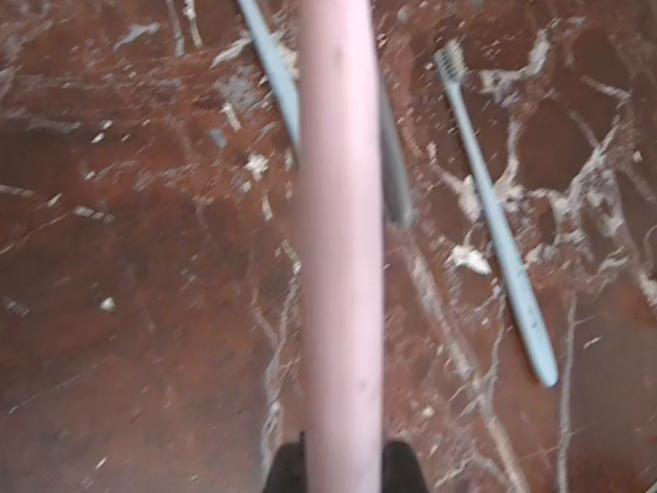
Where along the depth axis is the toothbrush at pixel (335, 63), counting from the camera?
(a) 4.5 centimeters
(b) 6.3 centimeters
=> b
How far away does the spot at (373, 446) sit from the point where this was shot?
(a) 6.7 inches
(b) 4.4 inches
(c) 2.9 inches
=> c
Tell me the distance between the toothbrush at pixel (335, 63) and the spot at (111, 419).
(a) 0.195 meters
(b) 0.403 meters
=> a
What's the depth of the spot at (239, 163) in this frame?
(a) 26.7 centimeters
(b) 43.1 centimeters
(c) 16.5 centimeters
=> a
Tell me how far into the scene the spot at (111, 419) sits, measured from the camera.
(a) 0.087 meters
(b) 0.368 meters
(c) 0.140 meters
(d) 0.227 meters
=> d
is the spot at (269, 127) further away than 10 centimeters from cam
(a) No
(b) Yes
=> b
